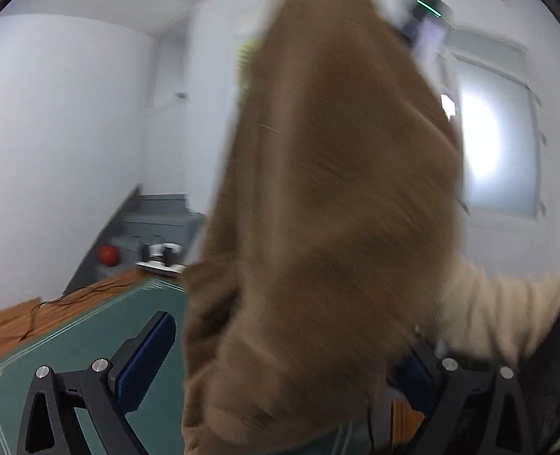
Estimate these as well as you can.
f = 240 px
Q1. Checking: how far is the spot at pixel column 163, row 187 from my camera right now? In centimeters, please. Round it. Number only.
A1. 220

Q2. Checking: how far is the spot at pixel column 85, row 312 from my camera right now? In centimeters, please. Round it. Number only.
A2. 54

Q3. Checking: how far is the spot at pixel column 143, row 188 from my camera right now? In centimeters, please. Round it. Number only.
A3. 220

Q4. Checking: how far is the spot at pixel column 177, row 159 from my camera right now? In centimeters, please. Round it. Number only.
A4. 204

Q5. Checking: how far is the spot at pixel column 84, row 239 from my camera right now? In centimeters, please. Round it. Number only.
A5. 159

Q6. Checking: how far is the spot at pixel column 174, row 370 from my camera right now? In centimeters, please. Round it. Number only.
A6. 39

